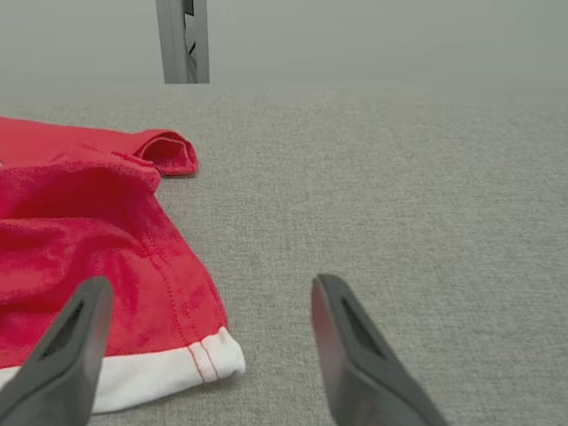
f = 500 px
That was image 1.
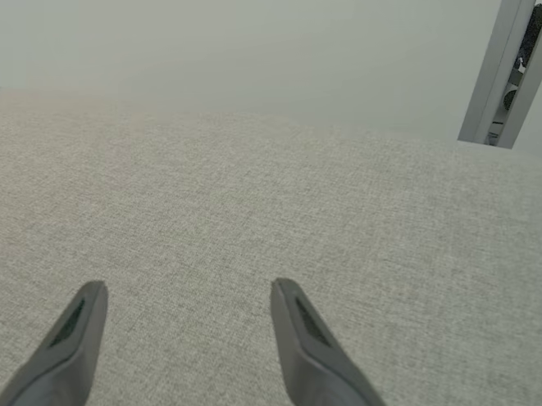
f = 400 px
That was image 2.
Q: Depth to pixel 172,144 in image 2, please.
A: Looks like 30 cm.
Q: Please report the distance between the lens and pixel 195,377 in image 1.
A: Roughly 17 cm.
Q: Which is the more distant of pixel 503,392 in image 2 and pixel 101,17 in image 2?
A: Pixel 101,17 in image 2.
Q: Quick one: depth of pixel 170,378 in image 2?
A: Maybe 13 cm.
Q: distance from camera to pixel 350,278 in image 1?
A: 22 cm, roughly.
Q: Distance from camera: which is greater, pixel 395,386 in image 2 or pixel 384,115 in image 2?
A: That's pixel 384,115 in image 2.
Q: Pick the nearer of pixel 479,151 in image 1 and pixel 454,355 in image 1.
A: Pixel 454,355 in image 1 is closest.
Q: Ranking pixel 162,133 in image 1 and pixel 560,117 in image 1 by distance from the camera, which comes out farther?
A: Pixel 560,117 in image 1 is the farther one.
